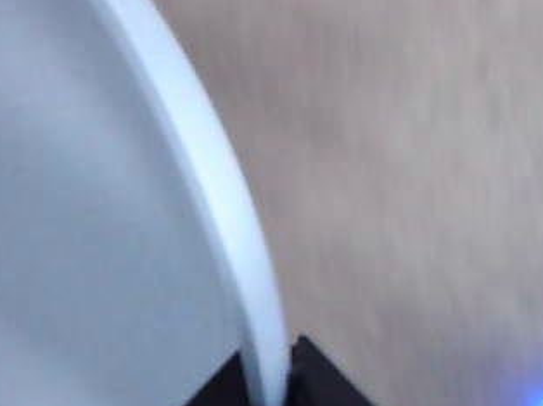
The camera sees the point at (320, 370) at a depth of 115 mm.
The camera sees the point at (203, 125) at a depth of 98 mm.
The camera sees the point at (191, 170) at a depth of 97 mm.
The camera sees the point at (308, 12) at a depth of 446 mm.
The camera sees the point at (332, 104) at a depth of 436 mm.
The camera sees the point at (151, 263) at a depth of 141 mm.
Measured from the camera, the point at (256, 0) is 445 mm away.
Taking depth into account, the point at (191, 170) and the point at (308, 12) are 366 mm apart.
